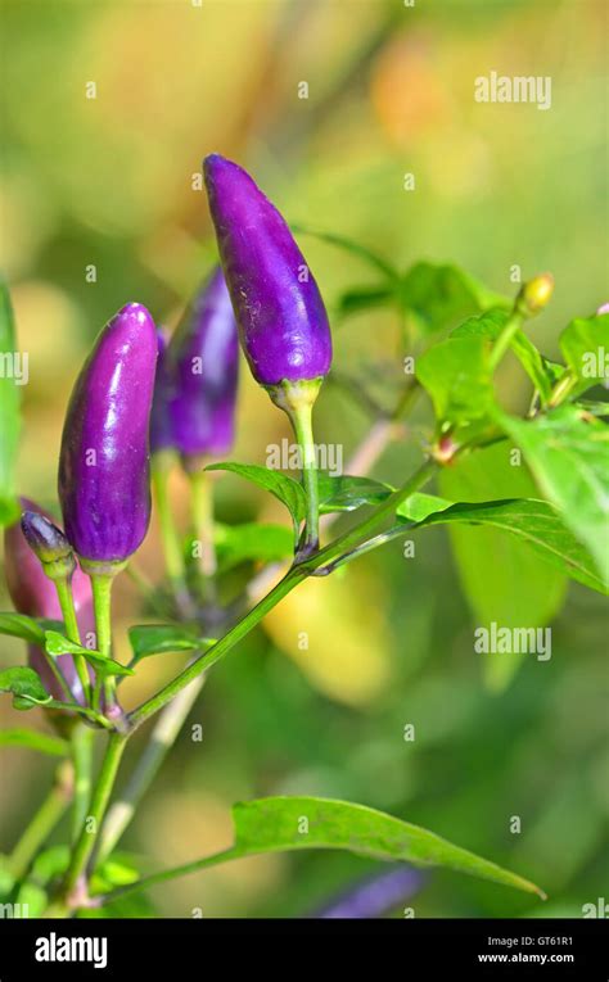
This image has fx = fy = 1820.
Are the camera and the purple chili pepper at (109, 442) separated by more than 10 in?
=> No
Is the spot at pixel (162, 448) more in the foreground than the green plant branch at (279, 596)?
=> No
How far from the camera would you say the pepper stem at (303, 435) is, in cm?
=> 21.4 cm
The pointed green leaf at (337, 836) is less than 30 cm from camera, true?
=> Yes
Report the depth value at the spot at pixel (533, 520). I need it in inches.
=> 8.2 in
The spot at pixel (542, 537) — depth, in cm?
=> 21.0 cm
